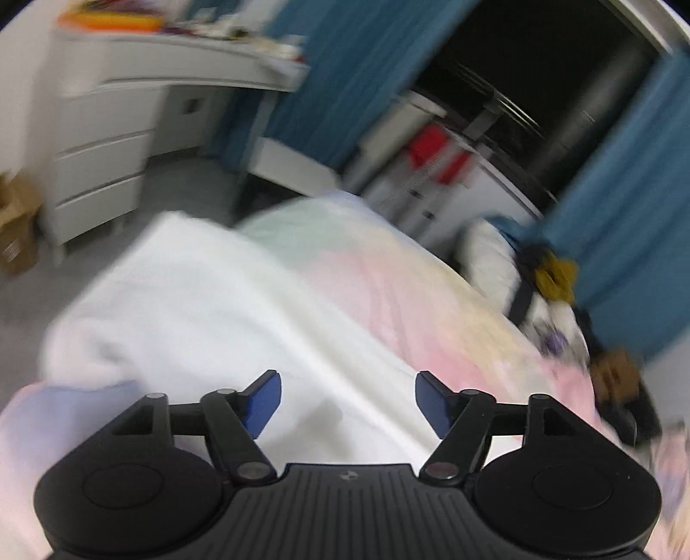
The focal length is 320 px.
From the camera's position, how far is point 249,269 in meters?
0.374

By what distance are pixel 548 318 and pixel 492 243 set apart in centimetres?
41.2

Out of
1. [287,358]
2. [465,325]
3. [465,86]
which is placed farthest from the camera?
[465,86]

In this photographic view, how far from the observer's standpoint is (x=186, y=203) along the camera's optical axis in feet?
4.845

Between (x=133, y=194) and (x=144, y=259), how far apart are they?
3.378ft

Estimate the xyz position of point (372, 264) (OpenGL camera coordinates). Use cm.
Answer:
(4.0, 5.4, -56.3)

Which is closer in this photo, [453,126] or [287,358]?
[287,358]

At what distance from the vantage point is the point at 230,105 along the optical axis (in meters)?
1.681

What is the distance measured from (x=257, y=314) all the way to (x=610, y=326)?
2095mm

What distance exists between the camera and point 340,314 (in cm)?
43.3

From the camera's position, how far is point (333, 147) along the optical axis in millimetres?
1693

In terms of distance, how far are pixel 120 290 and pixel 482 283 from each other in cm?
117.3

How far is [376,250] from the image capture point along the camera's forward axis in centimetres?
59.8

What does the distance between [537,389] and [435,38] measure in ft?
5.402

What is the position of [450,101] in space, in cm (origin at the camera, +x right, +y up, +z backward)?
(56.1, 108.2, -149.5)

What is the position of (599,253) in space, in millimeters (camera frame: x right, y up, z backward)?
(1387, 230, -1377)

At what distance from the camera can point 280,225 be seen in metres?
0.515

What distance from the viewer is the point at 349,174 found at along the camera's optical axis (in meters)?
1.611

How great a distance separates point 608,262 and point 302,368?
1.856 m

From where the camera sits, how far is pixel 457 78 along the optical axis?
1416 mm

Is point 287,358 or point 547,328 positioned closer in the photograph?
point 287,358

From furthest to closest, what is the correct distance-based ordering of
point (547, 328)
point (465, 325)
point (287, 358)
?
point (547, 328) > point (465, 325) > point (287, 358)

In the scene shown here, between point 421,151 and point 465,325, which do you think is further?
point 421,151
